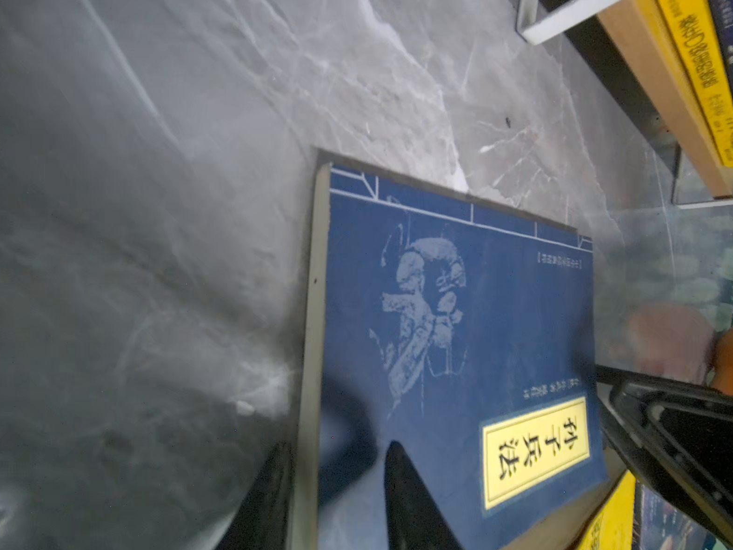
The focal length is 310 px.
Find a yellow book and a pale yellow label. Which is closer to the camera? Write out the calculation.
Yellow book: pixel (607, 541), depth ~ 20.9 cm
Pale yellow label: pixel (536, 445), depth ~ 14.5 cm
Comparison: 14.5 < 20.9
Closer: pale yellow label
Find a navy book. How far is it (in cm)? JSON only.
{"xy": [455, 289], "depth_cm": 11.9}
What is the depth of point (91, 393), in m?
0.071
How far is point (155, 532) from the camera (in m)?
0.080
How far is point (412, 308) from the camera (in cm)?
10.8
